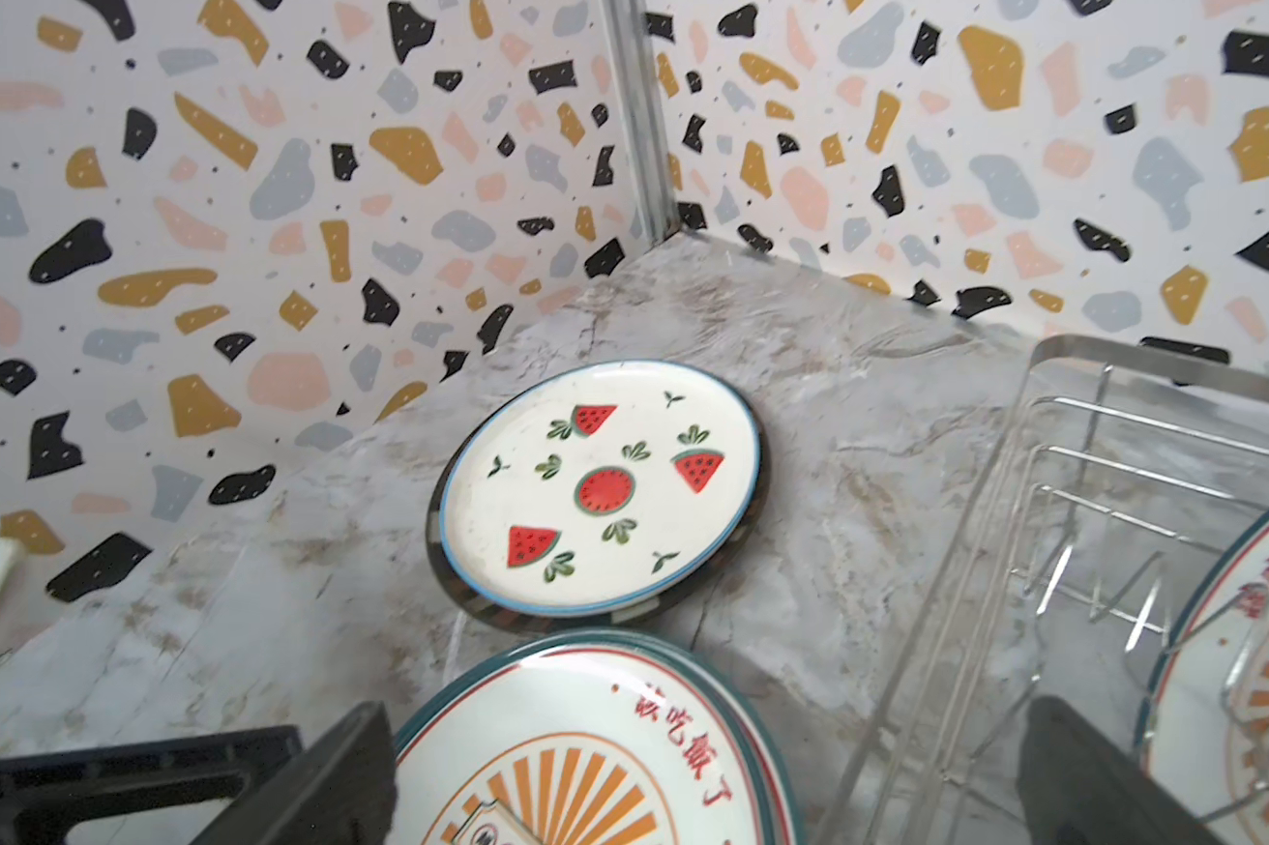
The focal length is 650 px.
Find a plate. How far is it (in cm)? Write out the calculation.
Location: (604, 481)
Edges: (431, 509), (765, 475)
Apparent span = √((765 - 431)² + (509 - 475)²) = 336 px
True span ≈ 21.1 cm
Distance from the camera = focal length × true span / apparent span = 650 × 21.1 / 336 = 40.8 cm
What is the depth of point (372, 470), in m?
0.496
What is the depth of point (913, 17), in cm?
49.0
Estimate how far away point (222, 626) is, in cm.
40.2
